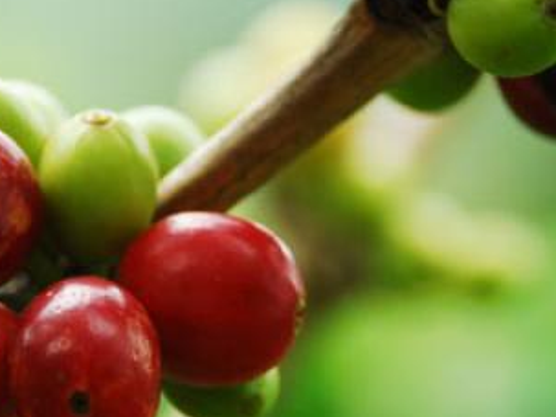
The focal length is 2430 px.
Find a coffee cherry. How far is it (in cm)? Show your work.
Location: (215, 296)
Edges: (151, 228), (279, 362)
Apparent span = √((279 − 151)² + (362 − 228)²) = 185 px
True span ≈ 1.5 cm
Depth = focal length × true span ÷ apparent span = 2430 × 1.5 ÷ 185 = 19.7 cm
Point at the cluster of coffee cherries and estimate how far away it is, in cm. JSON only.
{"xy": [50, 278], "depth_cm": 20.8}
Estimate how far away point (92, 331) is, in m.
0.189
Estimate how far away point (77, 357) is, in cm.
18.8
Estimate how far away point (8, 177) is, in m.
0.196
